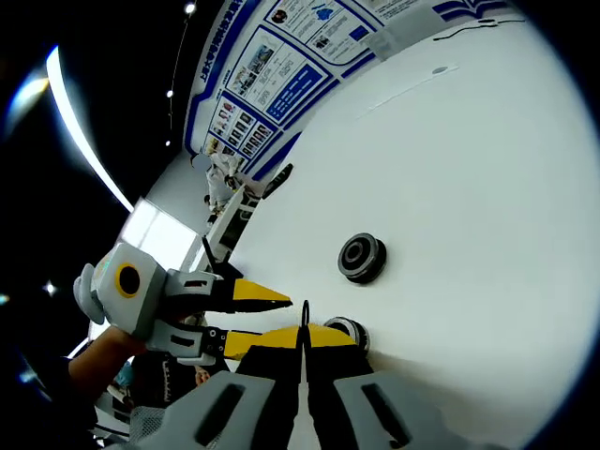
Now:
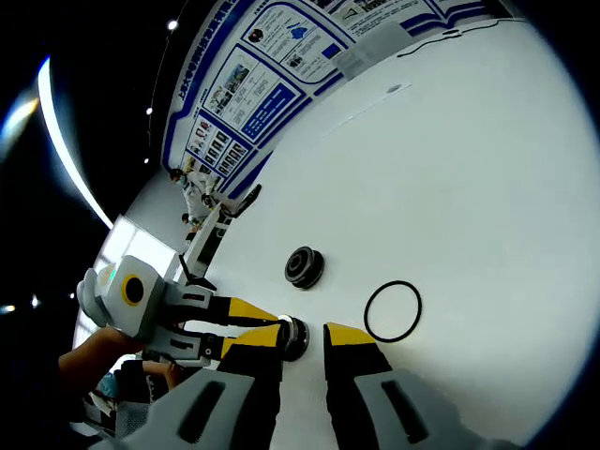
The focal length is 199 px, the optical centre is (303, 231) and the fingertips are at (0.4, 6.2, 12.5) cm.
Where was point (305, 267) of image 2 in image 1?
[367, 259]
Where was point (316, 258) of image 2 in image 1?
[380, 248]
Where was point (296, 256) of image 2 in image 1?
[354, 244]
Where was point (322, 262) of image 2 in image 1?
[385, 253]
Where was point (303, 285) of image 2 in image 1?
[362, 280]
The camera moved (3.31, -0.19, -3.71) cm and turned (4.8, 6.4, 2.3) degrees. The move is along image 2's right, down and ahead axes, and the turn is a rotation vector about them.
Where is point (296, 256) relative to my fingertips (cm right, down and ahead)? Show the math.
In image 1: (354, 244)
Lens distortion: small
Corrected for the turn = (354, 244) rotated by (-4.8, -6.4, -2.3) degrees = (332, 259)
Parallax in x = 332 - 296 = 36 px
Pixels from centre = 332 - 303 = 29 px
Depth = (focal length * move right - pixels from centre * move ahead) / parallax = (199 * 3.31 - 29 * (-3.71)) / 36 = (658.69 - (-107.59)) / 36 = 766.28 / 36 = 21.3 cm
Right of the camera = (x - centre x) * depth / focal length = (296 - 303) * 21.3 / 199 = -0.7 cm
Down from the camera = (y - centre y) * depth / focal length = (256 - 231) * 21.3 / 199 = 2.7 cm
Offset = (right, down, depth) - fingertips = (-0.7, 2.7, 21.3) - (0.4, 6.2, 12.5) = (-1.1, -3.5, 8.8) cm
Between the fingers? no
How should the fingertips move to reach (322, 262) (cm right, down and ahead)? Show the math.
In image 1: (385, 253)
Lens distortion: too large to triangulate
Estimated depth ~ 19.6 cm
Right of the camera = (x - centre x) * depth / focal length = (322 - 303) * 19.6 / 199 = 1.9 cm
Down from the camera = (y - centre y) * depth / focal length = (262 - 231) * 19.6 / 199 = 3.1 cm
Offset = (right, down, depth) - fingertips = (1.9, 3.1, 19.6) - (0.4, 6.2, 12.5) = (1.5, -3.1, 7.1) cm
Between the fingers? no
